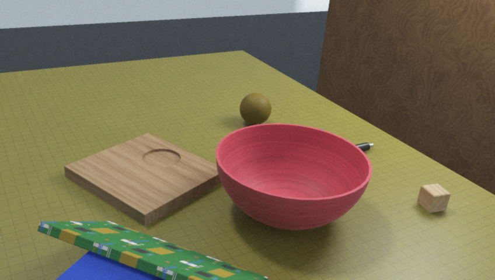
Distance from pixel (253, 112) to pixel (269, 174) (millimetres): 156
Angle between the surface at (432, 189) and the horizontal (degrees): 1
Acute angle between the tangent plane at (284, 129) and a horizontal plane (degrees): 83
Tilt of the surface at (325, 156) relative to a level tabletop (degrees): 65
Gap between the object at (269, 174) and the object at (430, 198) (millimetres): 88
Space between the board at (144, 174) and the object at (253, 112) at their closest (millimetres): 137
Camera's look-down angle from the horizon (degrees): 27
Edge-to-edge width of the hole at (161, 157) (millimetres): 48
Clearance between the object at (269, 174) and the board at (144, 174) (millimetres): 23
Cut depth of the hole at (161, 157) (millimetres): 4
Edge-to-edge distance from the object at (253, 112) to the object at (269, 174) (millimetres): 128
